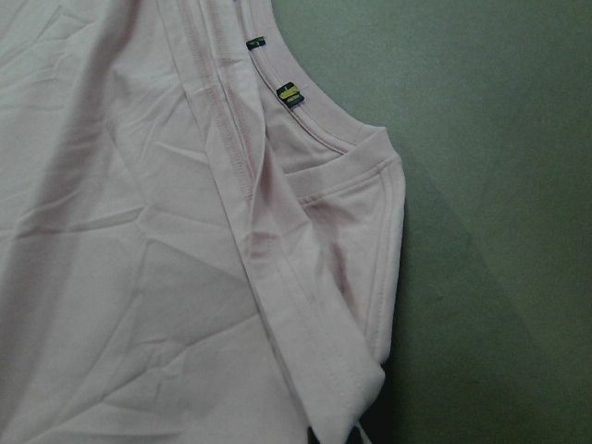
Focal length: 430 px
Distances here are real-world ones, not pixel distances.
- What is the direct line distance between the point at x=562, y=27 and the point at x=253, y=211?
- 20.3 centimetres
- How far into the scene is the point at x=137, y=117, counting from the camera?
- 28.9 centimetres
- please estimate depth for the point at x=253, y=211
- 23.1 centimetres
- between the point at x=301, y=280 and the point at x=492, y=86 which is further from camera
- the point at x=492, y=86
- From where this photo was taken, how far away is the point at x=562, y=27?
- 24.1 centimetres
